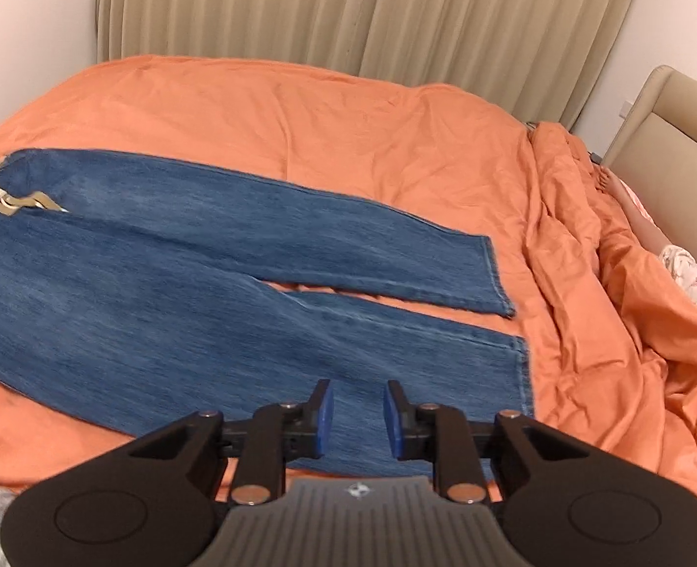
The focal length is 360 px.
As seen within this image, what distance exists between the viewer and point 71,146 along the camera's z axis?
49.4 cm

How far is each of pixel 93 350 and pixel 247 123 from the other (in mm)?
528

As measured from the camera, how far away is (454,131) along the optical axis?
770 millimetres

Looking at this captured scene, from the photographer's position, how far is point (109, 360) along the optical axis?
282mm

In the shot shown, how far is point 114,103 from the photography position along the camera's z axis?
24.55 inches

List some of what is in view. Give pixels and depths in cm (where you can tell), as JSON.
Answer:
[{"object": "orange bed sheet", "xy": [315, 116], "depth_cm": 72.2}, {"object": "beige headboard", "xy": [683, 176]}]

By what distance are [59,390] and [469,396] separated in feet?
1.270

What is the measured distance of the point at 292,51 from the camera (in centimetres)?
137.6

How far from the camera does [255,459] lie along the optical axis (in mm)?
68

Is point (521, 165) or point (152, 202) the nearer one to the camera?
point (152, 202)

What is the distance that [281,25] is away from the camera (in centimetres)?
129.3

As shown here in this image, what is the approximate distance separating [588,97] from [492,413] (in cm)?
189.2

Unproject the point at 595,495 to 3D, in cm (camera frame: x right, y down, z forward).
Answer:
(4.4, 3.7, 4.6)

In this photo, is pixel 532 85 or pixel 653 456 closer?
pixel 653 456

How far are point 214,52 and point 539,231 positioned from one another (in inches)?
62.48

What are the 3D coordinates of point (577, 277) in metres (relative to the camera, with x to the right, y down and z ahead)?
(0.333, -0.013, 0.462)

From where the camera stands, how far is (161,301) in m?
0.326

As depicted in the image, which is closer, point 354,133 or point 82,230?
point 82,230
